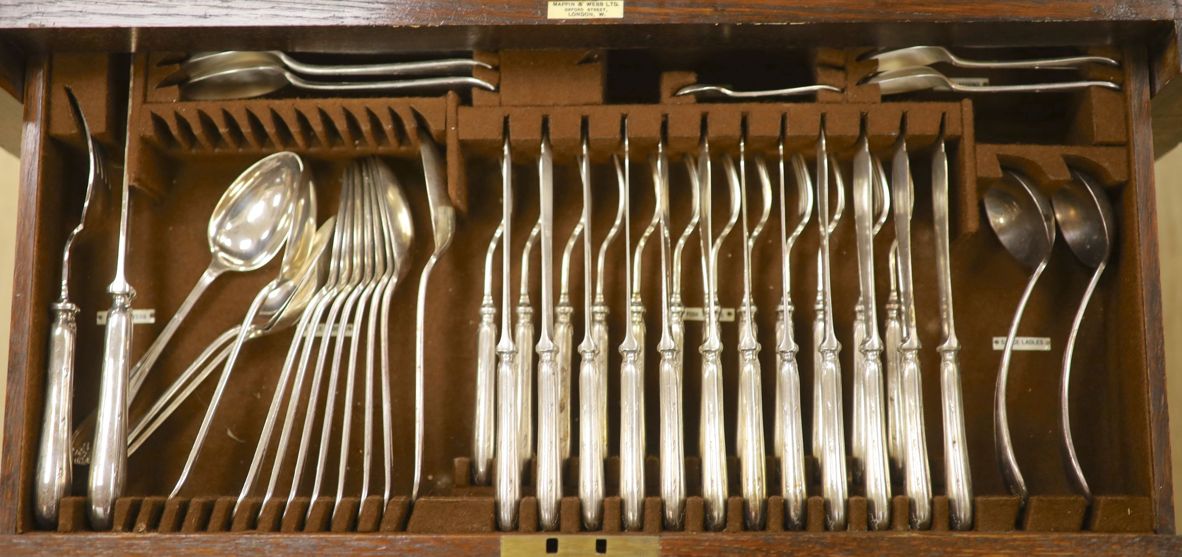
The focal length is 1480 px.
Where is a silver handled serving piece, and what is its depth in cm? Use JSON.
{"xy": [115, 368], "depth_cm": 78.7}
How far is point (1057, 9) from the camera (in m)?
0.75
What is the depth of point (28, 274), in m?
0.79
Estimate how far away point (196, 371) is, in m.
0.84
